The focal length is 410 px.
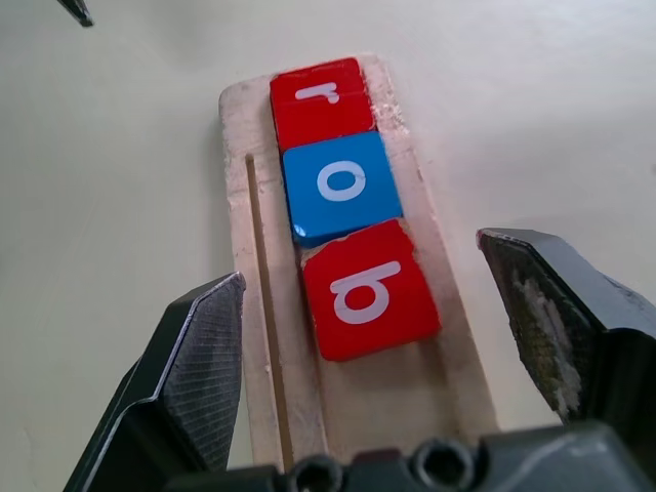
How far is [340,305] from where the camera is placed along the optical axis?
0.10 m

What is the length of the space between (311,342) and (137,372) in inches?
2.06

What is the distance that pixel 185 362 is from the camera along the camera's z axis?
0.07 metres

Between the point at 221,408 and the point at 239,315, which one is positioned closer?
the point at 221,408

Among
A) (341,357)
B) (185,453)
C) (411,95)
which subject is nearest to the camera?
(185,453)

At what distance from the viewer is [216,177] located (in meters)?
0.14

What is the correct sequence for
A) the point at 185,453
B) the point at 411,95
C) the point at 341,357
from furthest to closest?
the point at 411,95
the point at 341,357
the point at 185,453

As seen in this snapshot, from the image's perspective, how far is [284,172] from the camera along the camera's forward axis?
0.403 feet

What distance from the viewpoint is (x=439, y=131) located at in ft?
0.45

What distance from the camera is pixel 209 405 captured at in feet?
0.24

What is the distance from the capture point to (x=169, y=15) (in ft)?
0.55

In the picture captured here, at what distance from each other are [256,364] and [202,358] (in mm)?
34

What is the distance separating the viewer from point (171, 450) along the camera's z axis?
0.06 metres

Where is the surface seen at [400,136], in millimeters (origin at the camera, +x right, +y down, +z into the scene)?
(25, -35, 127)

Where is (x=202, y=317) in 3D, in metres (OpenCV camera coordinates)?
(-0.023, 0.014, 0.079)

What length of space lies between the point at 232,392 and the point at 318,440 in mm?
27

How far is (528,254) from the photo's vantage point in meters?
0.08

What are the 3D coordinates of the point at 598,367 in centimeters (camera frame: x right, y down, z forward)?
(4.2, 1.8, 6.1)

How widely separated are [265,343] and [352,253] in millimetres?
34

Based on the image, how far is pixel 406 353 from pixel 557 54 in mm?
120

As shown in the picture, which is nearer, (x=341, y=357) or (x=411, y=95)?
(x=341, y=357)

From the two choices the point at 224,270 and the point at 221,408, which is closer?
the point at 221,408

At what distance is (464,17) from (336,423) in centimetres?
15.0
